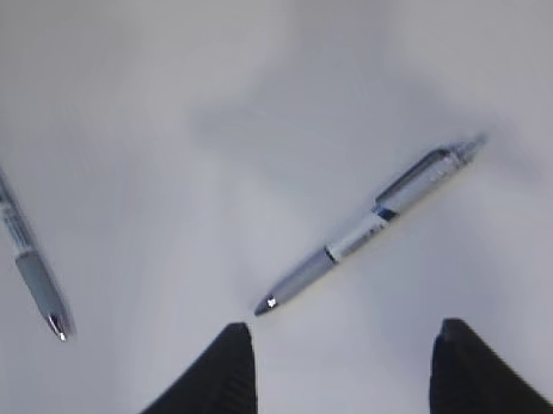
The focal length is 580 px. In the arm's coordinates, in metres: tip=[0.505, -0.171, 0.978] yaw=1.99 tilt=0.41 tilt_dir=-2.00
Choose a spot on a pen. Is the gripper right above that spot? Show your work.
Pen: pixel (440, 165)
Spot straight below the gripper: (434, 221)
Error right in the picture ≈ 0.003 m
Error up in the picture ≈ 0.029 m
Picture right, in the arm's axes = (cos(yaw), sin(yaw)) = (cos(1.99), sin(1.99)) = (-0.407, 0.913)
Picture up, in the arm's axes = (-sin(yaw), cos(yaw)) = (-0.913, -0.407)
Move = error right · picture right + error up · picture up = 0.003 · (-0.407, 0.913) + 0.029 · (-0.913, -0.407) = (-0.028, -0.009) m
Goal = tip + move = (0.505, -0.171) + (-0.028, -0.009) = (0.477, -0.180) m
Distance to move = √((-0.028)² + (-0.009)²) = 0.029 m
Lined up (within 0.02 m)? 0.029 ≥ 0.02, so no
